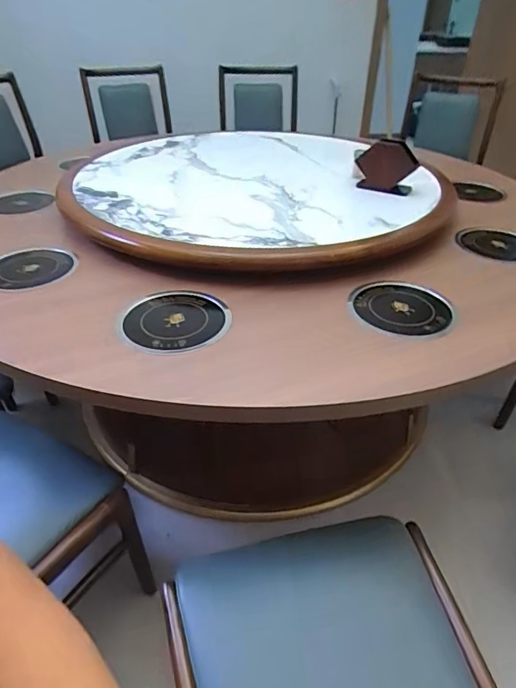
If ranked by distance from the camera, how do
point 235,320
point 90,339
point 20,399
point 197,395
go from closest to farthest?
point 197,395 < point 90,339 < point 235,320 < point 20,399

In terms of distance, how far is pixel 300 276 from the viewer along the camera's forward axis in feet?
3.280

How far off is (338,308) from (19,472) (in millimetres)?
735

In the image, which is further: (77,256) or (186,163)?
(186,163)

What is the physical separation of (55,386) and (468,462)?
156.6 cm

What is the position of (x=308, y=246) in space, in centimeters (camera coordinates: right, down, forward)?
(11.2, -21.5, 101.6)

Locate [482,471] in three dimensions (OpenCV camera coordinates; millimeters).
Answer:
(848, 482, 1740)

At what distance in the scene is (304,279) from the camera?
1.001 m

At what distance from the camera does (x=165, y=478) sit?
1526mm

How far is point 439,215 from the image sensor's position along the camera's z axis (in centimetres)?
122.4

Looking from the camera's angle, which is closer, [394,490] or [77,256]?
[77,256]

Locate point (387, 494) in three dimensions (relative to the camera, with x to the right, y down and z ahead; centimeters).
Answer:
(52.5, 60.9, 186.4)

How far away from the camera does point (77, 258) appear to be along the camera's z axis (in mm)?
1094

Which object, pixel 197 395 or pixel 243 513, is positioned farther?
pixel 243 513

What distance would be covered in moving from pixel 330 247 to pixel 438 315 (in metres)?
0.272

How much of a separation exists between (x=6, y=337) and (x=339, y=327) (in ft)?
2.066

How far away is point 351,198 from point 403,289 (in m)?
0.414

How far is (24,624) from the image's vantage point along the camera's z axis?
0.770 ft

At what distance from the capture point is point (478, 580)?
5.536 feet

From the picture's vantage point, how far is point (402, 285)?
3.331ft

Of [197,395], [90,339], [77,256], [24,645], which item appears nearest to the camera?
[24,645]

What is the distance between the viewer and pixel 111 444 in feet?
4.978

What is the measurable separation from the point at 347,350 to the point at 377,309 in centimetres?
15.0
